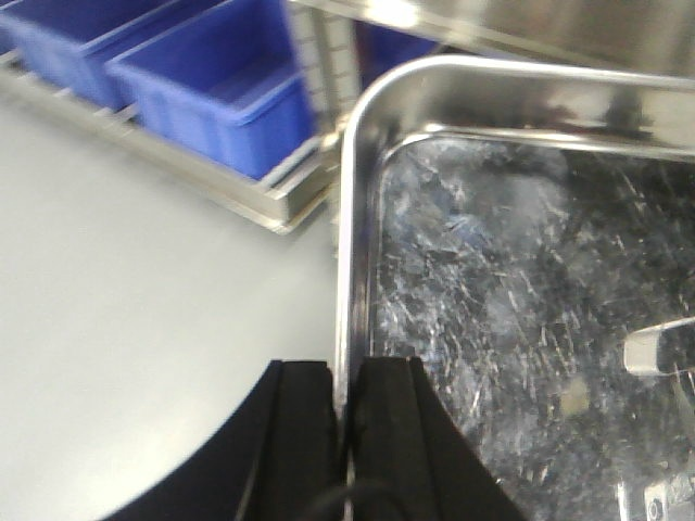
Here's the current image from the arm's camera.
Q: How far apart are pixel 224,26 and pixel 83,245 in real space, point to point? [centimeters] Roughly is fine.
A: about 73 cm
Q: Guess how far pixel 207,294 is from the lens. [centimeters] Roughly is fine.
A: about 103 cm
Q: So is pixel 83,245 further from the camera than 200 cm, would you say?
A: no
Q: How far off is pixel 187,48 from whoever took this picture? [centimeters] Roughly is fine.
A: about 134 cm
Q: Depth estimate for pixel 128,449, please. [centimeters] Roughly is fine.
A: about 101 cm
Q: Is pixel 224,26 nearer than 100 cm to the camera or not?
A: no
